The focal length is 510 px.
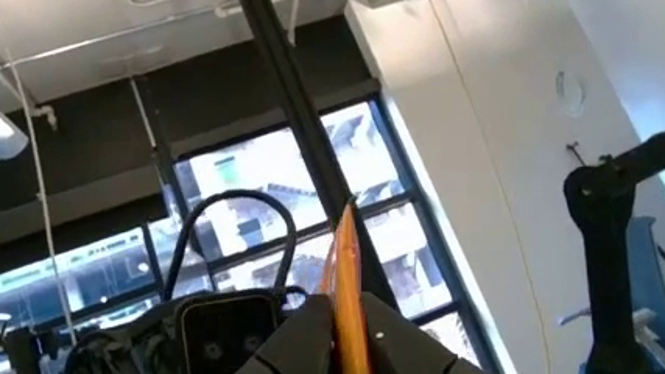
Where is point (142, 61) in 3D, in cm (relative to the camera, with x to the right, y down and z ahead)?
(-127.6, -83.5, 336.0)

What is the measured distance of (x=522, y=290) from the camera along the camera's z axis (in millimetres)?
3238

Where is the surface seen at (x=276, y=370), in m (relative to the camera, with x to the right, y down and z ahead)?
(-0.008, 0.025, 0.067)

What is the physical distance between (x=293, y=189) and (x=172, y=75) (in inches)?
45.66

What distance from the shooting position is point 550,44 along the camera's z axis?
378.0 centimetres

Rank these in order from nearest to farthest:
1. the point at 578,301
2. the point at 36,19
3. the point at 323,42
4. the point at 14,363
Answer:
the point at 14,363 → the point at 36,19 → the point at 578,301 → the point at 323,42

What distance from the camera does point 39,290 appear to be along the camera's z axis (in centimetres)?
304.1

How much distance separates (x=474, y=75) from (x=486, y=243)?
1184mm

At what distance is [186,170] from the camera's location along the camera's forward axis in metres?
3.45

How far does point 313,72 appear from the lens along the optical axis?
371.9 centimetres

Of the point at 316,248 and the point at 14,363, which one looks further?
the point at 316,248

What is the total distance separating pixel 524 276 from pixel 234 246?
187.4 cm

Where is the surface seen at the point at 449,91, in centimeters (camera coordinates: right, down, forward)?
(78.9, -64.6, 357.7)

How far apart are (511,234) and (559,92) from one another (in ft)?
3.62

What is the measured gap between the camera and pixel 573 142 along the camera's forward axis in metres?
3.58

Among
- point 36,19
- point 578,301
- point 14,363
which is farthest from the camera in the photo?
point 578,301

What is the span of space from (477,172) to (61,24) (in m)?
2.66

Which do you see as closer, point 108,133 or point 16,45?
point 16,45

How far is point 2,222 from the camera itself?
2.93m

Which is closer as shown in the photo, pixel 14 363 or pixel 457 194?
pixel 14 363

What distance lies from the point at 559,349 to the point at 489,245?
0.77m

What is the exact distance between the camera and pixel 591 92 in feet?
12.15

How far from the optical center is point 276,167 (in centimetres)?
352.9
